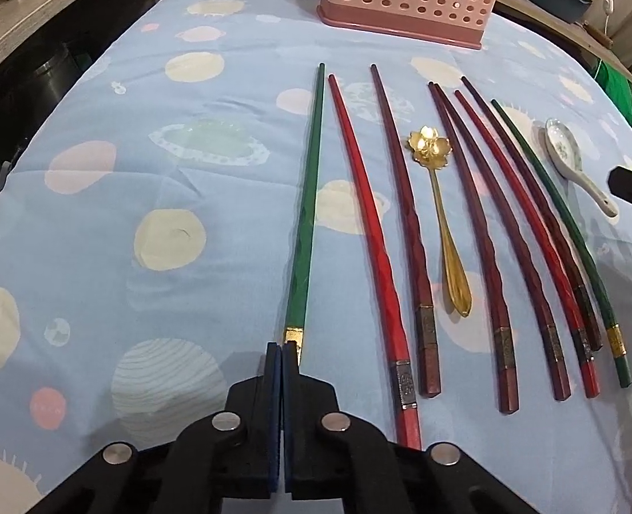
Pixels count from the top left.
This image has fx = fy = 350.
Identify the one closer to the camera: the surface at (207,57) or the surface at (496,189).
The surface at (496,189).
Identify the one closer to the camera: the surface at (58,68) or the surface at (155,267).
The surface at (155,267).
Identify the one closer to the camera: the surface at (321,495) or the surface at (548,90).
The surface at (321,495).
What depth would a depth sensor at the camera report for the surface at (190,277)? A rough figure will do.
6in.
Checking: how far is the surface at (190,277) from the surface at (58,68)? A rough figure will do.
18in.
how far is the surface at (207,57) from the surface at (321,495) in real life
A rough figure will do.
11in.
